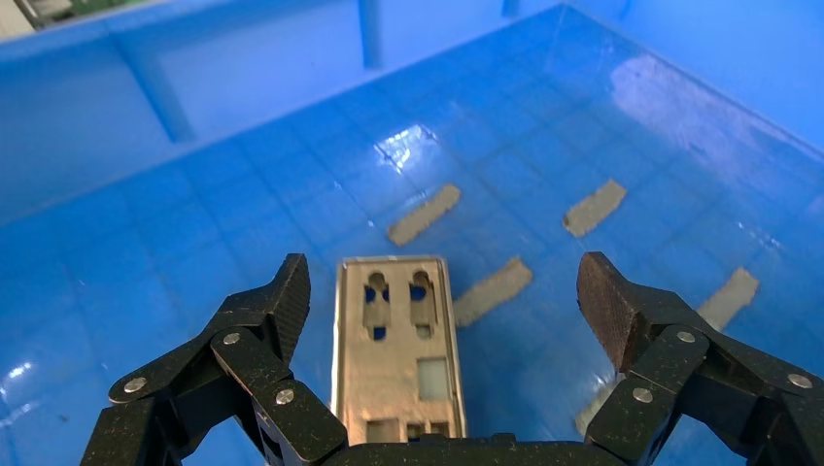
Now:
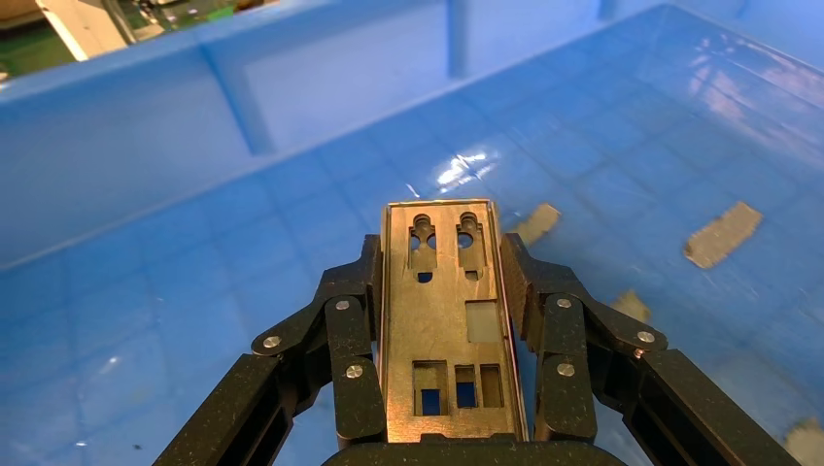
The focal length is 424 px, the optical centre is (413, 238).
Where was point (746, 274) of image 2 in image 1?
[611, 240]
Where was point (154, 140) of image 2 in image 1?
[65, 128]
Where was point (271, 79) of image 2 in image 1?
[187, 69]
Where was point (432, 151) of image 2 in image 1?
[349, 140]
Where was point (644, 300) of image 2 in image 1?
[528, 263]
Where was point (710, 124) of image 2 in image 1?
[593, 114]
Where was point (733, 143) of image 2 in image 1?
[609, 130]
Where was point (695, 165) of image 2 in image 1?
[577, 149]
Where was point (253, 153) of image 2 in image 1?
[172, 141]
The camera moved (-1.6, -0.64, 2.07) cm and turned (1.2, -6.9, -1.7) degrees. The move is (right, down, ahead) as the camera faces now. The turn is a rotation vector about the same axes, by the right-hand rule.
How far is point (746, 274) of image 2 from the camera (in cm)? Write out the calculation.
Same point in image 1: (611, 240)
Lens distortion: small
With the camera's turn undone = (611, 240) rotated by (-1.2, 6.9, 1.7) degrees = (677, 256)
Disparity in x = 677 - 746 = -69 px
Pixels from centre = 677 - 413 = 264 px
Depth = (focal length * move right - pixels from centre * move ahead) / disparity = (424 * (-1.6) - 264 * 2.07) / (-69) = (-678.4 - 546.48) / (-69) = -1224.88 / (-69) = 17.8 cm
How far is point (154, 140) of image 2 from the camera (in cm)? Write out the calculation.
Same point in image 1: (65, 128)
Lens distortion: small
With the camera's turn undone = (65, 128) rotated by (-1.2, 6.9, 1.7) degrees = (147, 138)
Disparity in x = 147 - 154 = -7 px, too small to triangulate
Depth by eye ≈ 19.1 cm
